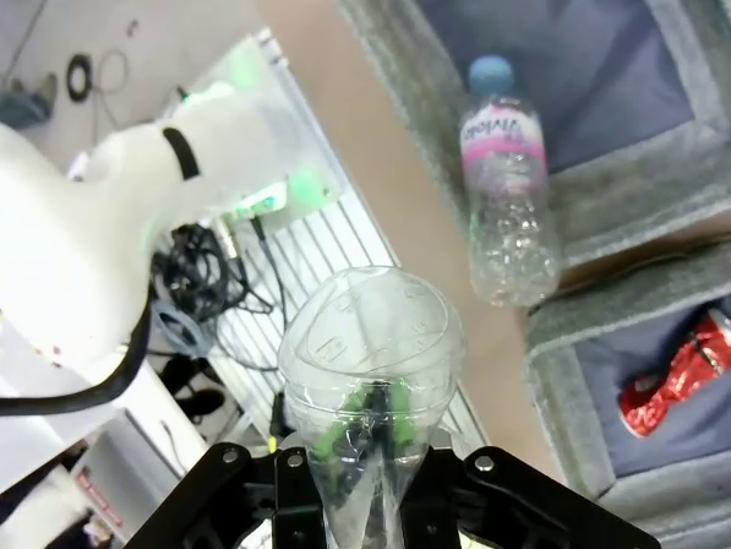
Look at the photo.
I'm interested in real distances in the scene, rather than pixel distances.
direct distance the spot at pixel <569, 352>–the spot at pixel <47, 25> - 262.1 cm
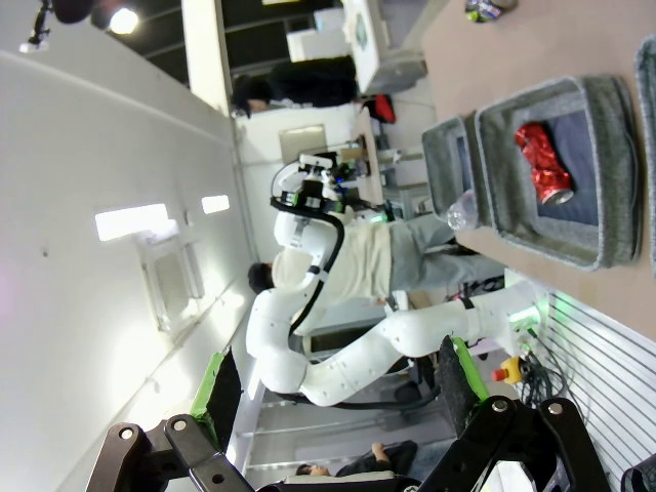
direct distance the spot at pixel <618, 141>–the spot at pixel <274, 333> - 84.2 cm
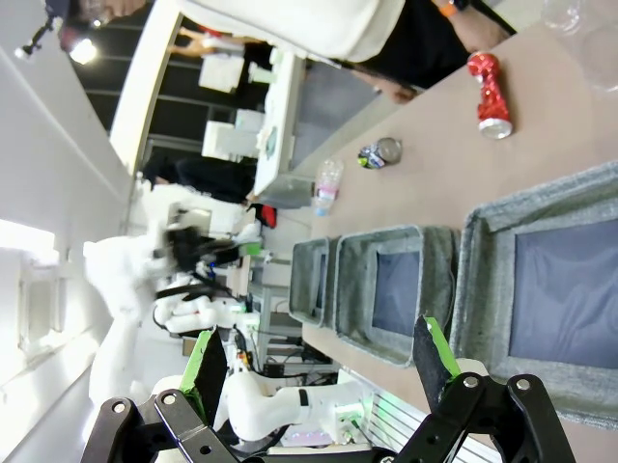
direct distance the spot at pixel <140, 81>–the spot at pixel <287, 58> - 465.7 cm
